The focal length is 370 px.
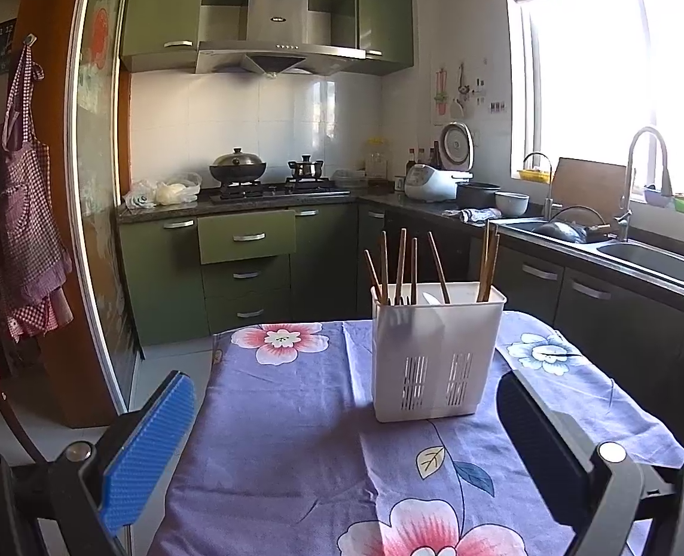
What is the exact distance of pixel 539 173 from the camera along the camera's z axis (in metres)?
1.513

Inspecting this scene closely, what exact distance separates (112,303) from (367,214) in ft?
4.429

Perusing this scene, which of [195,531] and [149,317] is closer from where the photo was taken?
[195,531]

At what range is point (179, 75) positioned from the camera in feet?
6.199

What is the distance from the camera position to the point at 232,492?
310 mm

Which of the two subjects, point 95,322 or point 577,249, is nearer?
point 577,249

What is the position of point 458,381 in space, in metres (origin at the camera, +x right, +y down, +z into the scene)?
(0.136, 0.121, 0.403)

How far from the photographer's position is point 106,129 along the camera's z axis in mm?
1414

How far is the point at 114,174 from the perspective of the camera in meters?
1.569

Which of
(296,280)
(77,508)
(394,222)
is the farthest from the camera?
(296,280)

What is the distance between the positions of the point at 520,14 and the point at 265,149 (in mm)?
1779

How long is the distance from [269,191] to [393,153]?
965 mm

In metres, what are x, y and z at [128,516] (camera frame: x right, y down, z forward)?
(-0.053, 0.060, 0.066)

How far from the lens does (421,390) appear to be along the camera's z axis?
0.403m

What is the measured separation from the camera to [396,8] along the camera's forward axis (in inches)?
74.98

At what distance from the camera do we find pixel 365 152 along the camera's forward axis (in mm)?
2558

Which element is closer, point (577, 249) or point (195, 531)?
point (195, 531)

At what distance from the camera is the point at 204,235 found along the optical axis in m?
1.637

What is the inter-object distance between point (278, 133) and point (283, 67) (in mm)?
472

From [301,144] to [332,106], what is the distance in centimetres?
35.9

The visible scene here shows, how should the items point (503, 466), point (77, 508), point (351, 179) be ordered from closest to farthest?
1. point (77, 508)
2. point (503, 466)
3. point (351, 179)

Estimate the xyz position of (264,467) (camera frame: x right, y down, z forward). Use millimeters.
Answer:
(-82, 202, 348)

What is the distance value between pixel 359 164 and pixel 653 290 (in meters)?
2.213
